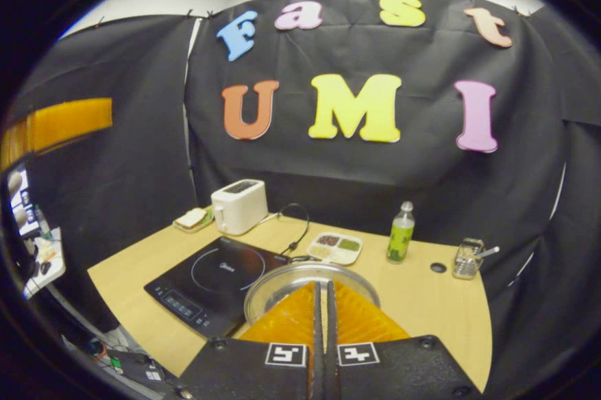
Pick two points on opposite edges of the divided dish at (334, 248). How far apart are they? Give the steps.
True span ≈ 16.1 cm
Edge pixels: (311, 243), (359, 253)
Apparent span = √((359 - 311)² + (253 - 243)²) = 49 px
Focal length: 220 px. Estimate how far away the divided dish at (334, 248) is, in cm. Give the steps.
Depth = focal length × true span / apparent span = 220 × 16.1 / 49 = 72.3 cm
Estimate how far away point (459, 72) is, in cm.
56.9
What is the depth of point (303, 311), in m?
0.10
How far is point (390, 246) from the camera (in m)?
0.61
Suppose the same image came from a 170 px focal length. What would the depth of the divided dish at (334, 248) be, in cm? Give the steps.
Depth = focal length × true span / apparent span = 170 × 16.1 / 49 = 55.9 cm
